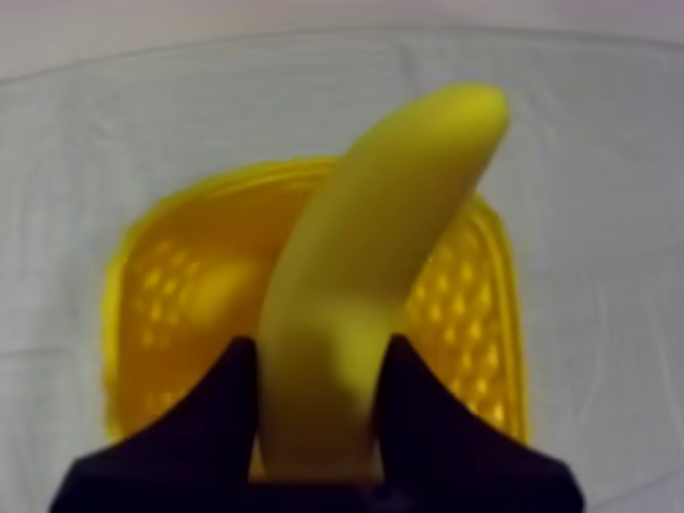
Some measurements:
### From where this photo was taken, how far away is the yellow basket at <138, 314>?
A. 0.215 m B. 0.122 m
A

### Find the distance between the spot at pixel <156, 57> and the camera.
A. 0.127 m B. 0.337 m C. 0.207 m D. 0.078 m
B

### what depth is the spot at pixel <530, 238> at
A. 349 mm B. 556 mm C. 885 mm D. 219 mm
A

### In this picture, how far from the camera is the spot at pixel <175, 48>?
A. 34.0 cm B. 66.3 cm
A

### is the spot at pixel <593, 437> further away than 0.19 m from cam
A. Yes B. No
A

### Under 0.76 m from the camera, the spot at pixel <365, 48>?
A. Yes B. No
A

